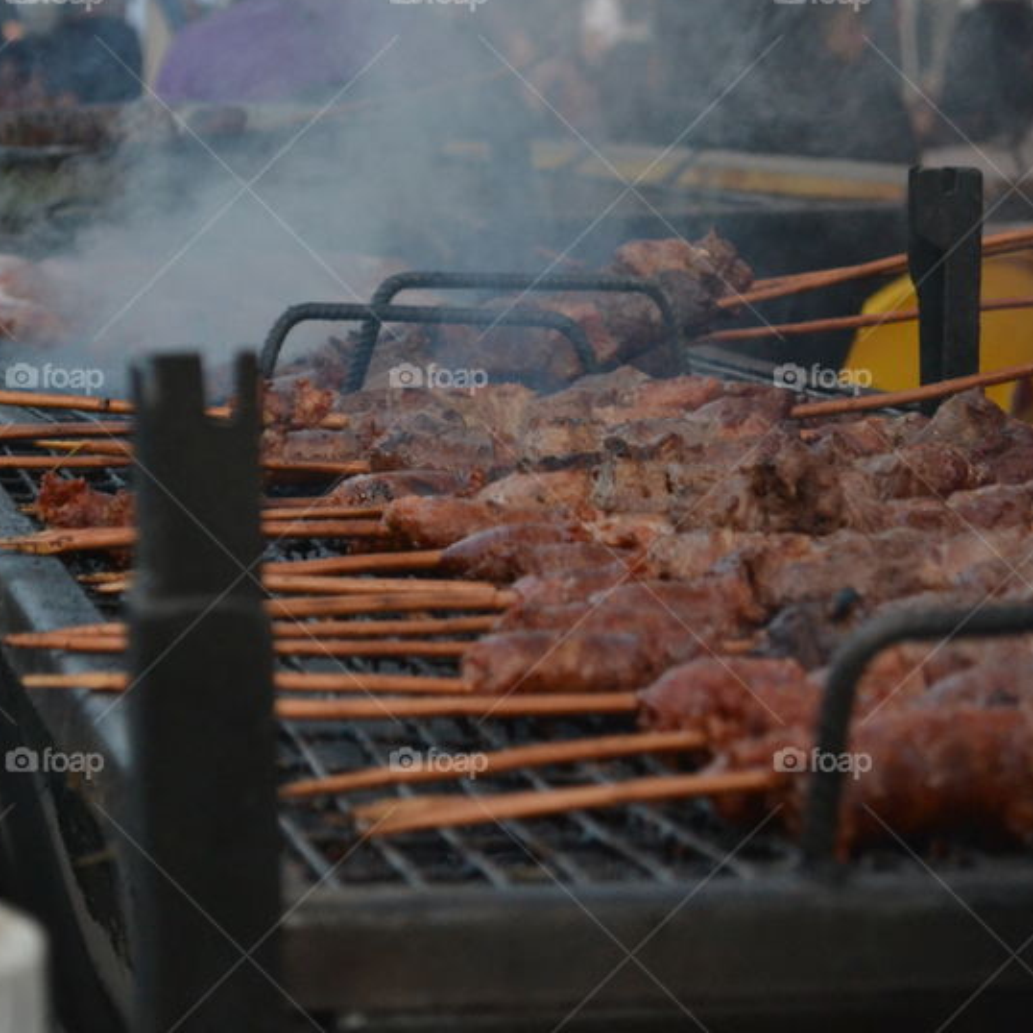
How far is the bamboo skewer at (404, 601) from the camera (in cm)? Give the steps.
Opposite edges: (268, 607), (511, 598)
True size ≈ 34.1 cm
Apparent size = √((511 − 268)² + (607 − 598)²) = 243 px
Focal length ≈ 1910 px
Depth = focal length × true size / apparent size = 1910 × 34.1 / 243 = 268.0 cm
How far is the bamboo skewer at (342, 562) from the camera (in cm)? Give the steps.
Opposite edges: (263, 570), (442, 558)
True size ≈ 27.2 cm
Apparent size = √((442 − 263)² + (570 − 558)²) = 179 px
Depth = focal length × true size / apparent size = 1910 × 27.2 / 179 = 290.2 cm
